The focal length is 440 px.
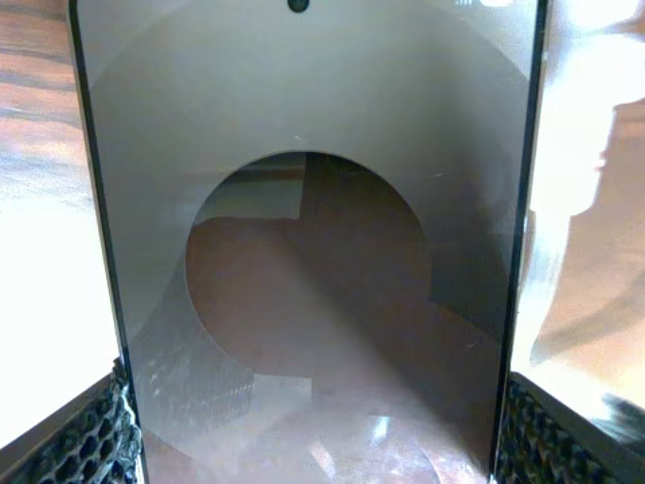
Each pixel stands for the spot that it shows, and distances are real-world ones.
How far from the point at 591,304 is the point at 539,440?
360 millimetres

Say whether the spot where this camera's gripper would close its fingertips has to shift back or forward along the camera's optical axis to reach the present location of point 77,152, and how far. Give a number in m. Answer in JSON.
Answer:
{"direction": "forward", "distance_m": 0.102}

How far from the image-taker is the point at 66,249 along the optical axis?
208 mm

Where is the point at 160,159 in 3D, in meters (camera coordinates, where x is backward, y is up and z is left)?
(-0.079, 0.015, 0.029)

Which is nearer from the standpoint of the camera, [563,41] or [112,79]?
[112,79]

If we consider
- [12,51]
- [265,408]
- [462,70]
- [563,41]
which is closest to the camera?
[462,70]

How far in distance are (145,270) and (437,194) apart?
0.057 metres

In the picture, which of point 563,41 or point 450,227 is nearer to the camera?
point 450,227

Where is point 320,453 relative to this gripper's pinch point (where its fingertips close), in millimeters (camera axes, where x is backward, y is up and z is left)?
(-1, -13, 0)

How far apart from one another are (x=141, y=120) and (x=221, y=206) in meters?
0.020

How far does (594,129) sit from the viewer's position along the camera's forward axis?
354 millimetres

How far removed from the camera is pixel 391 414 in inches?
3.64

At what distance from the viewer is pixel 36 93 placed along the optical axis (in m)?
0.183

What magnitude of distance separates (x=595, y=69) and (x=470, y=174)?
34.2cm

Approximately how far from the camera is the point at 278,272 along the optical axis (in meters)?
0.085

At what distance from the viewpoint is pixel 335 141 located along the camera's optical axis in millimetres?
78

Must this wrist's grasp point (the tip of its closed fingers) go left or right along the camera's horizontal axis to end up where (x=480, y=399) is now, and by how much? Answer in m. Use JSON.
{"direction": "right", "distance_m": 0.033}

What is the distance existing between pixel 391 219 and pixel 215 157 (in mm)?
34

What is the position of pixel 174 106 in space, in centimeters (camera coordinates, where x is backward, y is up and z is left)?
(-7.6, 2.4, 2.6)

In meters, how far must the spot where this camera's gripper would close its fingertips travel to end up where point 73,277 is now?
0.171

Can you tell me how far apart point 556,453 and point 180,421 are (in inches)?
2.94

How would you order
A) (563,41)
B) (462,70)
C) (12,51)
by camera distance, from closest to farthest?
1. (462,70)
2. (12,51)
3. (563,41)

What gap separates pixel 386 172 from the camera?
0.261ft

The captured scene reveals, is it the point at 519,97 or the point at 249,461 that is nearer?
the point at 519,97

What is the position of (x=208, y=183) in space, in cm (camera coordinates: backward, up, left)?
(-8.0, 1.1, 2.1)

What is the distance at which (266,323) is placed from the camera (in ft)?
0.287

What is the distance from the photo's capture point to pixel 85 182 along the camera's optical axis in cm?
20.2
